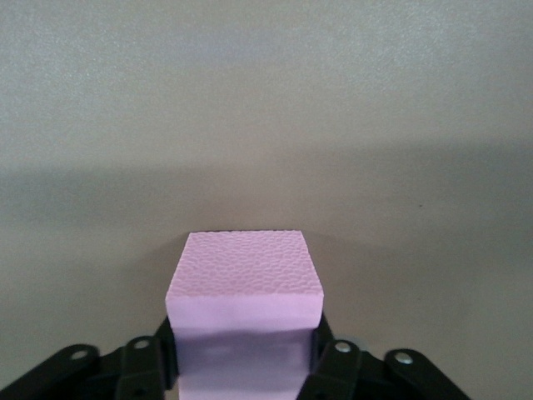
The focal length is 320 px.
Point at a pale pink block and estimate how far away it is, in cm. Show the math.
Location: (245, 296)
Endpoints: (168, 315), (320, 315)
Apparent span = 320 - 168 = 152 px
Actual span ≈ 5.5 cm
Distance from the camera = focal length * actual span / apparent span = 320 * 5.5 / 152 = 11.6 cm
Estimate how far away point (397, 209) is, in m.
0.172
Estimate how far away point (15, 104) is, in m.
0.153
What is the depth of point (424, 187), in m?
0.169
